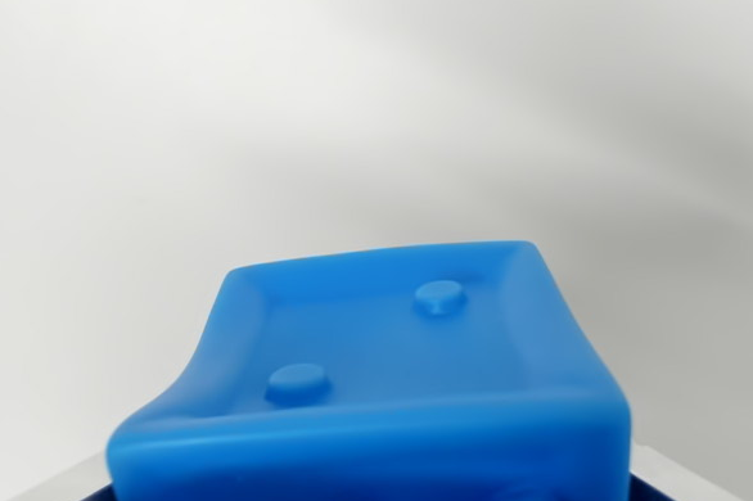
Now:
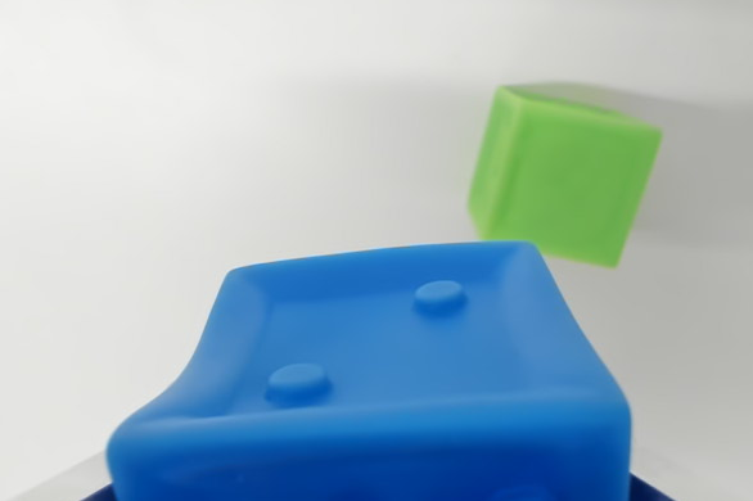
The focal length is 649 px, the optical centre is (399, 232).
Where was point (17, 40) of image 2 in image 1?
out of view
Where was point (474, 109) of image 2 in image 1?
out of view
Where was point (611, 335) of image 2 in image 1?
out of view
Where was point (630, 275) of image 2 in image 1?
out of view
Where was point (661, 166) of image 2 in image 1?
out of view
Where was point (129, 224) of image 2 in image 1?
[487, 211]
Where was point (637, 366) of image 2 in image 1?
out of view
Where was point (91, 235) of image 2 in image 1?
[443, 209]
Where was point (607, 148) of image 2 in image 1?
out of view
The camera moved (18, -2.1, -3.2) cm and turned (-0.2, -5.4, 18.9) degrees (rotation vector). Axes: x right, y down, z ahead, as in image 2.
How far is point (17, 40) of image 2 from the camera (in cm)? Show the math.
In image 1: out of view, so can't triangulate
Estimated depth ≈ 27.5 cm
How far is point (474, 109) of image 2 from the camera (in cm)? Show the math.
In image 1: out of view, so can't triangulate
Estimated depth ≈ 28.2 cm
